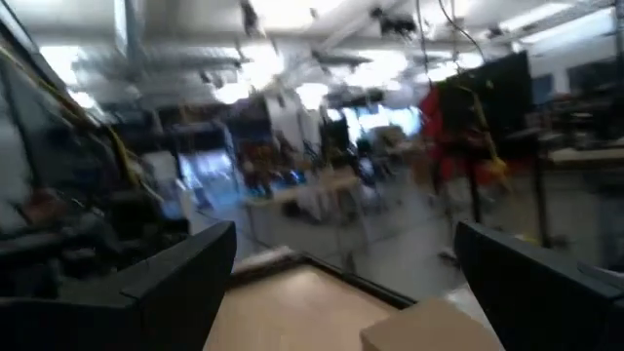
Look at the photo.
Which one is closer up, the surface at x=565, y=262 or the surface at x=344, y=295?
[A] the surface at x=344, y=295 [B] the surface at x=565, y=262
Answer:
[B] the surface at x=565, y=262
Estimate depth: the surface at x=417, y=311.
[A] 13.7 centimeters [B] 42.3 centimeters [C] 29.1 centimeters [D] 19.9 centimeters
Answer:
[C] 29.1 centimeters
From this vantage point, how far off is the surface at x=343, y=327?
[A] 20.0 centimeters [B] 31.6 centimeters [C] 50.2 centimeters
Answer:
[C] 50.2 centimeters
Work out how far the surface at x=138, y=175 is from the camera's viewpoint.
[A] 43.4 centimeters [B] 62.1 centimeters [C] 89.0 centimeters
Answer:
[B] 62.1 centimeters
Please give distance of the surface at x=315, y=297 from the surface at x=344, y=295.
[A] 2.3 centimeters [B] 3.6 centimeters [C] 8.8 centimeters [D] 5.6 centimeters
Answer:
[D] 5.6 centimeters
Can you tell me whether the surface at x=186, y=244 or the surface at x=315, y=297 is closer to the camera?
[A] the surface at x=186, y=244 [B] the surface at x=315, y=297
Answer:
[A] the surface at x=186, y=244
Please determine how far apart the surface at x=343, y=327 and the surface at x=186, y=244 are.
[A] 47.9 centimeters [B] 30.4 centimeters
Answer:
[A] 47.9 centimeters
